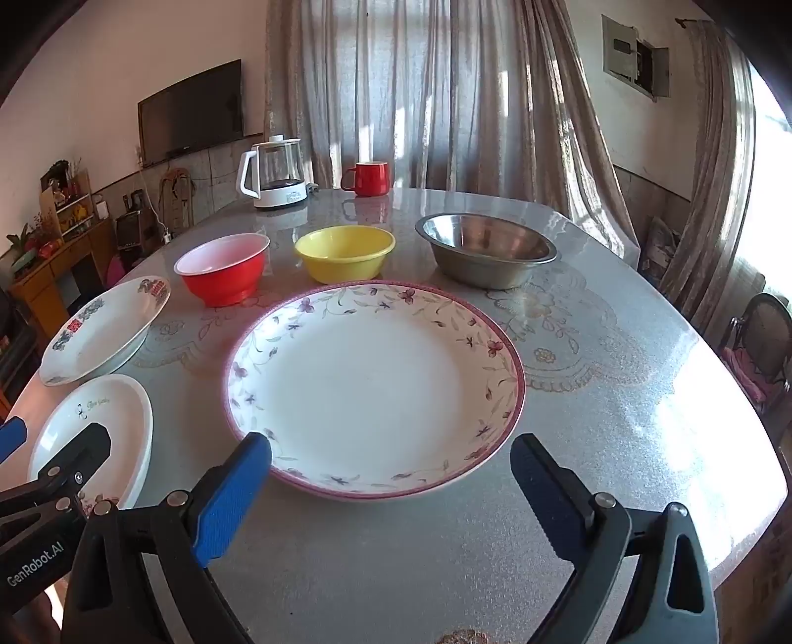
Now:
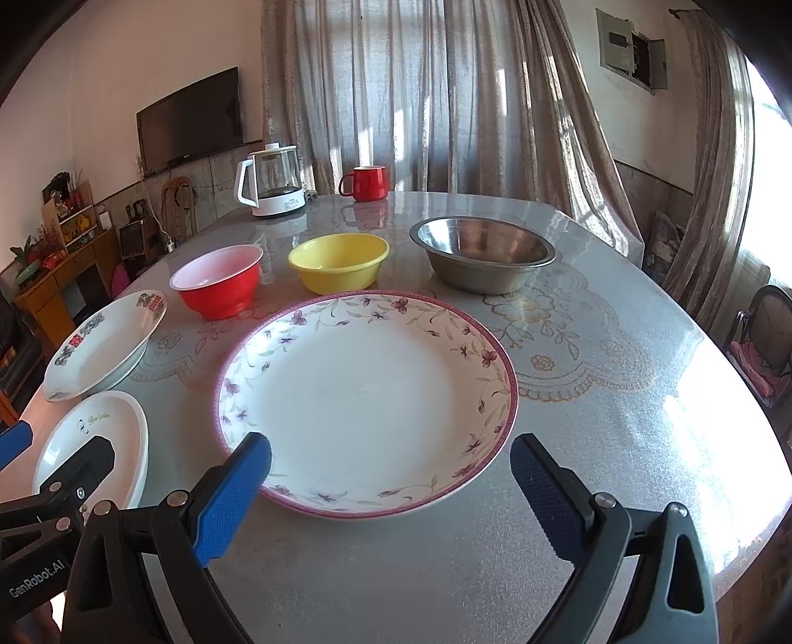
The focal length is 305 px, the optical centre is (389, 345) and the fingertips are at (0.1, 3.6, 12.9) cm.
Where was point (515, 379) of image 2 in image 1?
[521, 368]
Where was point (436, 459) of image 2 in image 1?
[446, 444]
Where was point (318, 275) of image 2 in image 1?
[325, 265]
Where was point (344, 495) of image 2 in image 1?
[357, 479]
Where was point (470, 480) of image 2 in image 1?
[481, 463]
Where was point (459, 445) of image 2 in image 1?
[468, 430]
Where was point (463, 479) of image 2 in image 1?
[474, 462]
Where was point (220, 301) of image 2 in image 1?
[224, 288]
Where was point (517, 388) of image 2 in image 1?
[523, 376]
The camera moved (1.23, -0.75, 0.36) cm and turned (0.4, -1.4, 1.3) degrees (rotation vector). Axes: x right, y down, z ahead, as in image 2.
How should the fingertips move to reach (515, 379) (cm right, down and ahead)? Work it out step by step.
Match in image 1: (521, 368)
Lens distortion: too large to triangulate
Depth ≈ 18.7 cm
Right of the camera ≈ 8.2 cm
Down from the camera ≈ 2.2 cm
Offset = (right, down, depth) - fingertips = (8.2, 2.2, 18.7) - (0.1, 3.6, 12.9) = (8.1, -1.4, 5.8) cm
Is that point where the fingertips would close? no
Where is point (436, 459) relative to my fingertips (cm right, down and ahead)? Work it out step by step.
Match in image 1: (446, 444)
Lens distortion: small
Without the rotation = (446, 444) rotated by (-0.4, 1.4, -1.3) degrees = (456, 445)
Disparity in x = 456 - 436 = 20 px
Pixels from centre = 456 - 389 = 67 px
Depth = (focal length * move right - pixels from centre * move ahead) / disparity = (305 * 1.23 - 67 * 0.36) / 20 = (375.15 - 24.12) / 20 = 351.03 / 20 = 17.6 cm
Right of the camera ≈ 2.9 cm
Down from the camera ≈ 7.0 cm
Offset = (right, down, depth) - fingertips = (2.9, 7.0, 17.6) - (0.1, 3.6, 12.9) = (2.8, 3.4, 4.7) cm
Is that point where the fingertips would close? no
